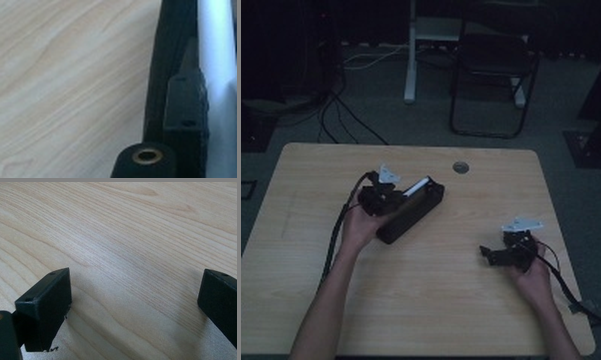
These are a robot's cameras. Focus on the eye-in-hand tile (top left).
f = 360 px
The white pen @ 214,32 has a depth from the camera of 125 millimetres.
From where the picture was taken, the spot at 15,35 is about 262 millimetres away.
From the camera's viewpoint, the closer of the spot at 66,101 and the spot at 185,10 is the spot at 185,10.
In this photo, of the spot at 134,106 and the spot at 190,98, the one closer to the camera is the spot at 190,98.
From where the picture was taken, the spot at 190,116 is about 80 millimetres away.
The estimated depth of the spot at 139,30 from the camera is 245 millimetres.
